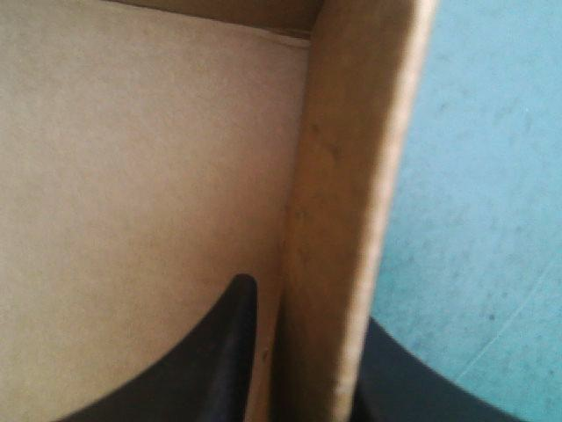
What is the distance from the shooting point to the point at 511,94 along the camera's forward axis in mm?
155

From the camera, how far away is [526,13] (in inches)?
6.01

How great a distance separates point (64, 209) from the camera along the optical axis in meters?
0.156

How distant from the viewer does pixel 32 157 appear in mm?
155

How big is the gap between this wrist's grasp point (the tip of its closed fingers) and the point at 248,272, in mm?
38

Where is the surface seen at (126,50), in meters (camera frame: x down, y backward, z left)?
(-0.049, -0.153, 0.054)

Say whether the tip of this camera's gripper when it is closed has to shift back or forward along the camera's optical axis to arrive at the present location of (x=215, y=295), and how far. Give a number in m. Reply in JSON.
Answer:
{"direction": "forward", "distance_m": 0.036}

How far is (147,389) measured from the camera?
67 mm

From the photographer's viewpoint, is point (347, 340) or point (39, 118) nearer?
point (347, 340)

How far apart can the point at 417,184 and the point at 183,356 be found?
0.108m

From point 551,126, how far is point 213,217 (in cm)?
12.5

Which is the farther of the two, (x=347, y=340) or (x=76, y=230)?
(x=76, y=230)

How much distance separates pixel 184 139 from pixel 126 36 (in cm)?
4.0

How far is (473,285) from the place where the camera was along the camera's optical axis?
0.526ft

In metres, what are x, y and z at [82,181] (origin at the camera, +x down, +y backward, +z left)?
(-0.003, -0.156, 0.071)

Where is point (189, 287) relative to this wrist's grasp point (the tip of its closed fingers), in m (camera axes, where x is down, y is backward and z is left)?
(0.003, -0.036, 0.034)

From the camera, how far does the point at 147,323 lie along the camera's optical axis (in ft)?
0.522

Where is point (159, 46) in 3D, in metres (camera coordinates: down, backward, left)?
(-0.050, -0.153, 0.042)

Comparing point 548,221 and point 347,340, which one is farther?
point 548,221

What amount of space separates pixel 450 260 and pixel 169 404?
12.5 cm

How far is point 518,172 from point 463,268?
0.040 meters

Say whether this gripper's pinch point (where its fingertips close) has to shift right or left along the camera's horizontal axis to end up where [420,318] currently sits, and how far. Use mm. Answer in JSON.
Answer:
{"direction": "right", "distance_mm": 50}

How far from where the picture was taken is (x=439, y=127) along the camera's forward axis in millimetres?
156

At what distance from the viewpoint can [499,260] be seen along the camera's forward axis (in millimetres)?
160

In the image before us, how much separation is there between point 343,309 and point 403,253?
99mm
